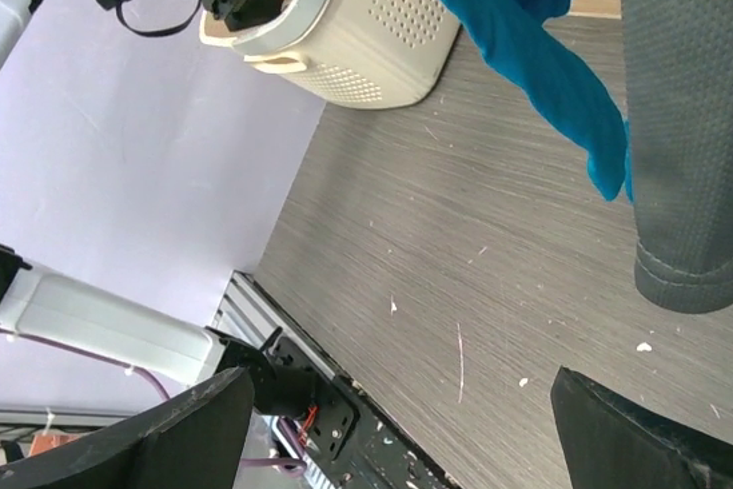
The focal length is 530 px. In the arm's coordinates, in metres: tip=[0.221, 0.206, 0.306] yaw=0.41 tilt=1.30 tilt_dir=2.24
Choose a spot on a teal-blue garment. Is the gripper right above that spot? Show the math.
Teal-blue garment: at (502, 20)
Spot straight below the gripper: (698, 441)
Error right in the image ≈ 0.040 m, ignoring height (the point only appears left of the landing spot because of the viewpoint)
Error up in the image ≈ 0.106 m
Image right, in the arm's axes = (cos(yaw), sin(yaw)) = (cos(0.41), sin(0.41)) = (0.917, 0.399)
Image up, in the arm's axes = (-sin(yaw), cos(yaw)) = (-0.399, 0.917)
Move = error right * image right + error up * image up = 0.040 * (0.917, 0.399) + 0.106 * (-0.399, 0.917) = (-0.006, 0.113) m
Target = tip + move = (0.221, 0.206) + (-0.006, 0.113) = (0.215, 0.319) m
Distance to move = sqrt((-0.006)^2 + 0.113^2) = 0.113 m
Lined up (within 0.02 m)? 0.113 >= 0.02, so no
